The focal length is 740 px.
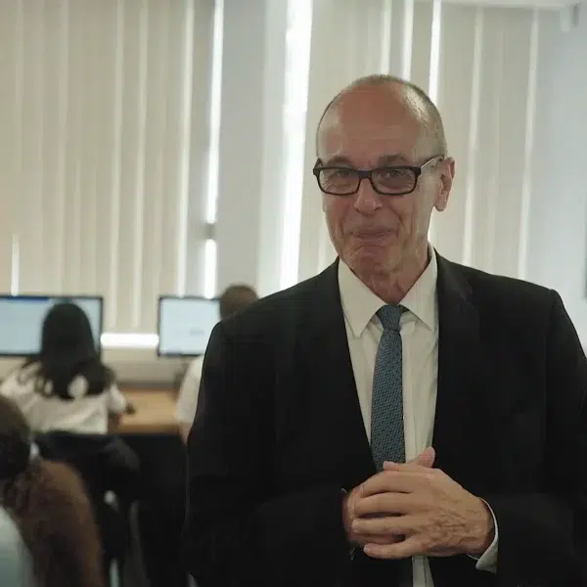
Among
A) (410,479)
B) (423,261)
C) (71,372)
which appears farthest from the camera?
(71,372)

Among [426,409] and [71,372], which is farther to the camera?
[71,372]

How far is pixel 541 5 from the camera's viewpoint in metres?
4.40

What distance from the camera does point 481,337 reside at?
3.41ft

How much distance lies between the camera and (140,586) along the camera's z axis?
281 cm

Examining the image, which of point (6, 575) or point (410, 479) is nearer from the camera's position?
point (410, 479)

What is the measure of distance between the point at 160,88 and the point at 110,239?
898 mm

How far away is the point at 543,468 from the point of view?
3.32 ft

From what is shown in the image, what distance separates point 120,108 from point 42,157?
510mm

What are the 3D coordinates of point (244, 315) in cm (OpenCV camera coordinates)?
(-7, 3, 104)

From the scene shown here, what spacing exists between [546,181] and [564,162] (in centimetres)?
17

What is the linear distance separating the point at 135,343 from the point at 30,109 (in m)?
1.42

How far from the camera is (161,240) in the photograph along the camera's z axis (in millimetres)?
4219

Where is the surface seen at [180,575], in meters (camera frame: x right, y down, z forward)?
(-0.45, 1.12, 2.94)

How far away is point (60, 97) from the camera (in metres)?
4.09

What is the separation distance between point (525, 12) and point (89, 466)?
3625 millimetres

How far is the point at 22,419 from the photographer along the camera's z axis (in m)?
1.84

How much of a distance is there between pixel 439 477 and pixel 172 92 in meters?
3.66

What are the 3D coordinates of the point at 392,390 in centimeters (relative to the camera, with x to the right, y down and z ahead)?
(13, 13, 100)

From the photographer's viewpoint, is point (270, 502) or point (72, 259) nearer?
point (270, 502)

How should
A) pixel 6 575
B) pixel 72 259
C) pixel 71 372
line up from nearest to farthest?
pixel 6 575 → pixel 71 372 → pixel 72 259

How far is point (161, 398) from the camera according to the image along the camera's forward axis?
376 cm

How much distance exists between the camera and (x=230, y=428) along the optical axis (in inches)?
39.1
